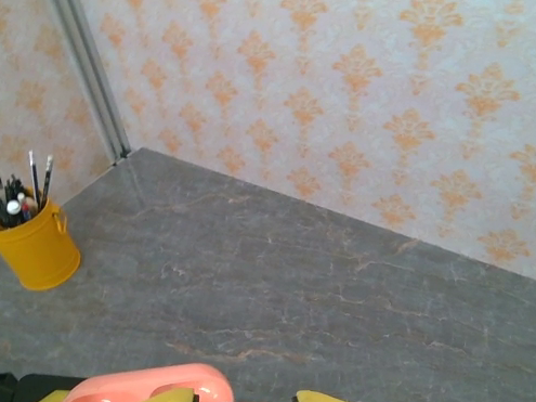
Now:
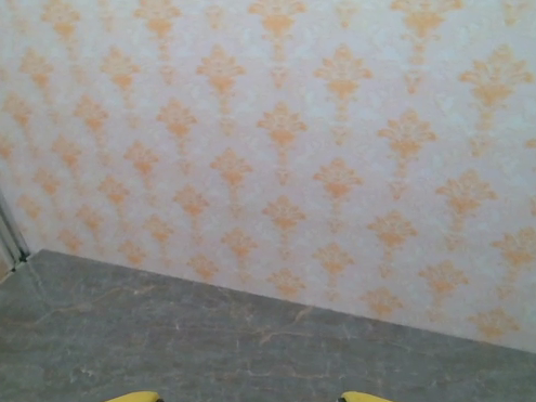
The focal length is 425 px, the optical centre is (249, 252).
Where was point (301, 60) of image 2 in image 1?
out of view
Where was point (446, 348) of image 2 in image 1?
out of view
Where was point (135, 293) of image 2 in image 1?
[230, 201]
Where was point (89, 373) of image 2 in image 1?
[179, 272]
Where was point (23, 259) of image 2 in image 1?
[124, 155]
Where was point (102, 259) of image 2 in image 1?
[199, 163]
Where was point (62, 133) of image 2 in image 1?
[175, 20]
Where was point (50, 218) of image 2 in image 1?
[153, 115]
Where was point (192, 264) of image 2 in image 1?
[292, 179]
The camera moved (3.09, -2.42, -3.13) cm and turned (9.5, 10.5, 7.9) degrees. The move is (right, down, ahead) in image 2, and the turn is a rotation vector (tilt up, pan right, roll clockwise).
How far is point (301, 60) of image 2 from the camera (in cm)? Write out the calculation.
Same point in image 1: out of view, so can't triangulate
Depth by eye ≈ 45.2 cm
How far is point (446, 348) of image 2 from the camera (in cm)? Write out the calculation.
Same point in image 1: out of view, so can't triangulate
Depth by eye ≈ 57.3 cm
